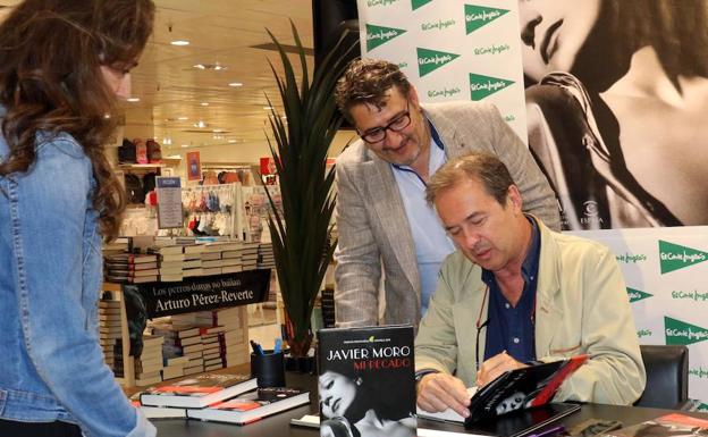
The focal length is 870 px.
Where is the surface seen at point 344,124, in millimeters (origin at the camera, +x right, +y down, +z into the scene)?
(-52, -503, 4641)

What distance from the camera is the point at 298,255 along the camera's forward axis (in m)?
4.13

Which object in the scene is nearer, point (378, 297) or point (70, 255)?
point (70, 255)

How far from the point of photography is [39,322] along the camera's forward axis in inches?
52.6

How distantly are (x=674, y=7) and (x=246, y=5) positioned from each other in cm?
537

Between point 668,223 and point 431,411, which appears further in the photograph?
point 668,223

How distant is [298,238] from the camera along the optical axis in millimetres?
4125

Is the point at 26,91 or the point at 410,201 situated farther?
the point at 410,201

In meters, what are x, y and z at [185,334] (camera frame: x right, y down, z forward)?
(-1.34, 0.92, 6.93)

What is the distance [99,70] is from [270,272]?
6238 millimetres

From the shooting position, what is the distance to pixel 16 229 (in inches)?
52.6

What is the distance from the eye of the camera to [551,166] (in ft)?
11.5

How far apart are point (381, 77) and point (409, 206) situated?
1.77 ft

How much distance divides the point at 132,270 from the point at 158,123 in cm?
1206

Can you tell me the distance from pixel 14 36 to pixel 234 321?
6.02 m

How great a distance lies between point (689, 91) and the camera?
10.3 ft

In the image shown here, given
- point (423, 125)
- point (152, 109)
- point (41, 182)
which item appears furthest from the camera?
point (152, 109)

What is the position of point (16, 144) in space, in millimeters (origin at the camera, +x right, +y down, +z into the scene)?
(-529, -116, 1360)

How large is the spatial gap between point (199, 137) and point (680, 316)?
19.7 meters

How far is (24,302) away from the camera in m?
1.34

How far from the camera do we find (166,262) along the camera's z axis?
6559mm

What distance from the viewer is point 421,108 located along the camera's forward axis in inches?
118

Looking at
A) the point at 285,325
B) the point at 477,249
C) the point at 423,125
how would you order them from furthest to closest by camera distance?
the point at 285,325, the point at 423,125, the point at 477,249
